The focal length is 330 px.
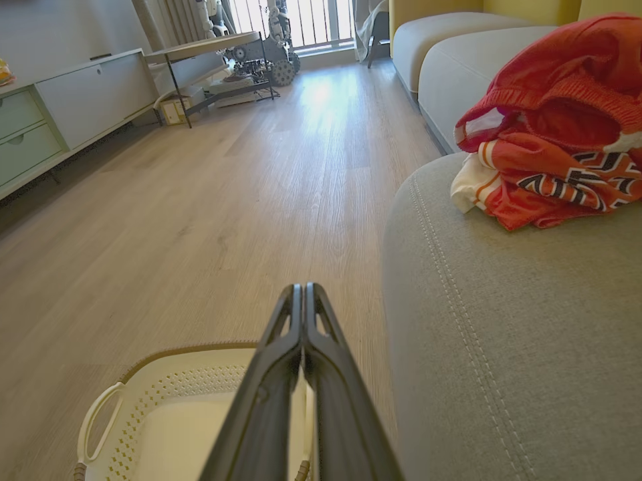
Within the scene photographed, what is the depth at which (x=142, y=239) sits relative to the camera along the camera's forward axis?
1.086m

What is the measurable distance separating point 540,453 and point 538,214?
192 millimetres

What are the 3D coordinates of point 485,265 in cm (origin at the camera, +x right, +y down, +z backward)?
(14.1, 2.2, -29.4)

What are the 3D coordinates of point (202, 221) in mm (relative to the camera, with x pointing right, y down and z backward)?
(-412, -66, -1131)

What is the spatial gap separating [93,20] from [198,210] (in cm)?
208.0

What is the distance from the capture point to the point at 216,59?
100.65 inches

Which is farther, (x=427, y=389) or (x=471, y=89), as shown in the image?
(x=471, y=89)

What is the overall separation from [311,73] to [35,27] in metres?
2.153

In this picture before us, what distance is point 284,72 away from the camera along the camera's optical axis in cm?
289.5

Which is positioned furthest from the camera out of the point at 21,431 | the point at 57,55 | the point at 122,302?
the point at 57,55

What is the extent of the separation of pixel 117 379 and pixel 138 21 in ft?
9.452

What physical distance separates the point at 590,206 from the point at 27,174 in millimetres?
1834

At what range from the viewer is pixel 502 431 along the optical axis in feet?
0.649

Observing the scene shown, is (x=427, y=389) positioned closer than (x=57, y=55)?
Yes

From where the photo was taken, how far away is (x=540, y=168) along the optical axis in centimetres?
27.7

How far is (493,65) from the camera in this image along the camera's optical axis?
861mm

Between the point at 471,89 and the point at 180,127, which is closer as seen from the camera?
the point at 471,89

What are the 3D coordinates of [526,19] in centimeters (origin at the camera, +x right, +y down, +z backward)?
(97.6, -105.5, -159.3)

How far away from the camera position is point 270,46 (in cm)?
278.2

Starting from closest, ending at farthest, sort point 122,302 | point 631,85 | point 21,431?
point 631,85, point 21,431, point 122,302

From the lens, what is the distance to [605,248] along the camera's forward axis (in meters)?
0.266

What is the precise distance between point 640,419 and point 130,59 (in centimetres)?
259.2

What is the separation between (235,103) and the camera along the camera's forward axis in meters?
2.594
